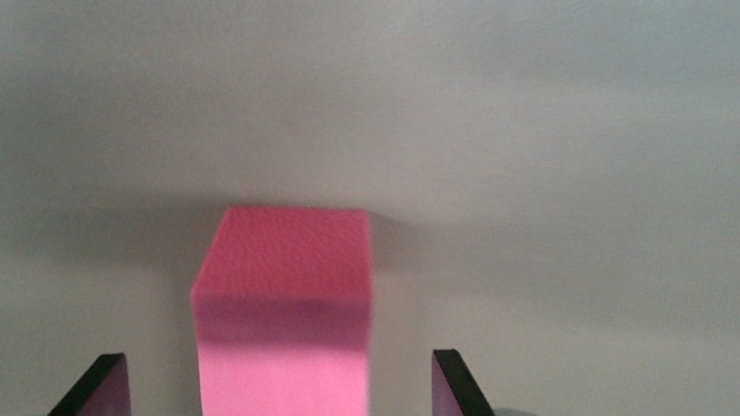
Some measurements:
> distance gripper fingertips→the red block at pixel (x=283, y=276)? Give it in m. Leave out the unit.
0.026
